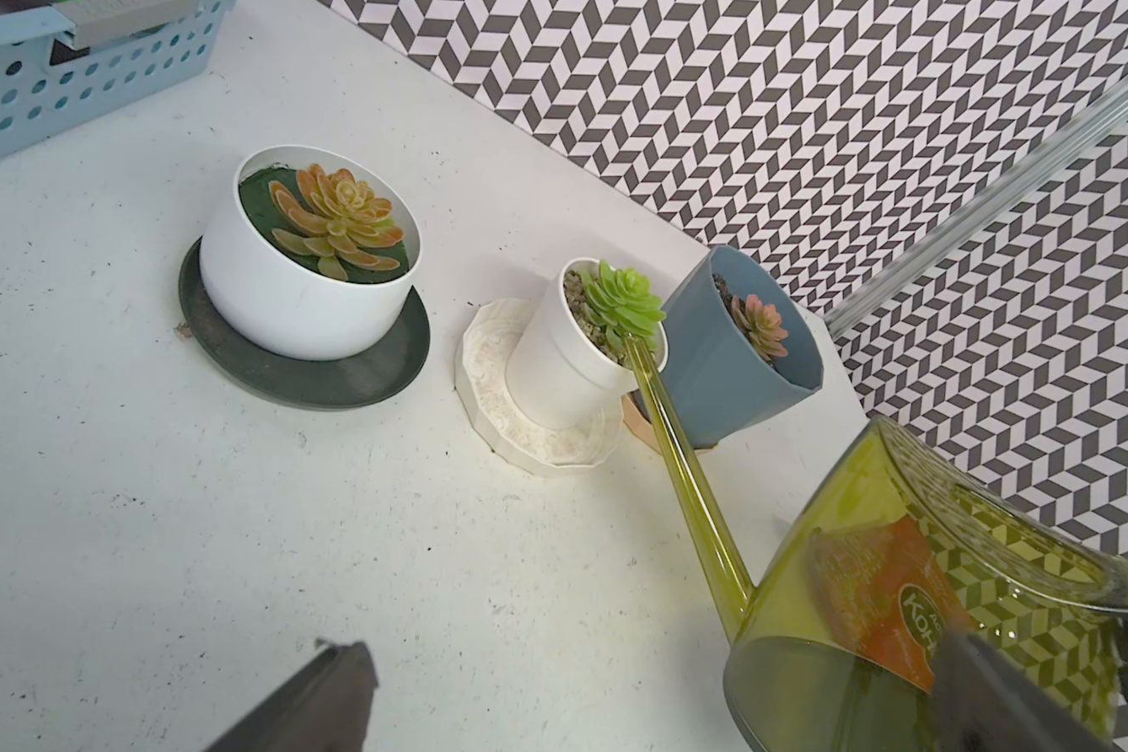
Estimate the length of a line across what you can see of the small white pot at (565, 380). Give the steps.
Real size ≈ 8.7 cm
Opposite edges: (542, 294), (584, 420)
Size in pixels = sqrt((584 - 542)^2 + (420 - 294)^2) = 133 px
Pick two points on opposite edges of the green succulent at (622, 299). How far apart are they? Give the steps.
Real size ≈ 5.7 cm
Opposite edges: (604, 260), (640, 337)
Size in pixels = sqrt((640 - 604)^2 + (337 - 260)^2) = 85 px
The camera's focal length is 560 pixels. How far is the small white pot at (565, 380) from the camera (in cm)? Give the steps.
Depth = focal length * real size / size in pixels = 560 * 8.7 / 133 = 36.6 cm
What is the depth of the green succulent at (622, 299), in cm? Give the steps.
Depth = focal length * real size / size in pixels = 560 * 5.7 / 85 = 37.6 cm
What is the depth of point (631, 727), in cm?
32.9
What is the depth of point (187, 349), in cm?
28.9
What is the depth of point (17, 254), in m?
0.26
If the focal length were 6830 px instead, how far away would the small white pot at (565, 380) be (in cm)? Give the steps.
Depth = focal length * real size / size in pixels = 6830 * 8.7 / 133 = 446.8 cm
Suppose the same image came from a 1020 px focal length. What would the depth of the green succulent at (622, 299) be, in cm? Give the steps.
Depth = focal length * real size / size in pixels = 1020 * 5.7 / 85 = 68.4 cm
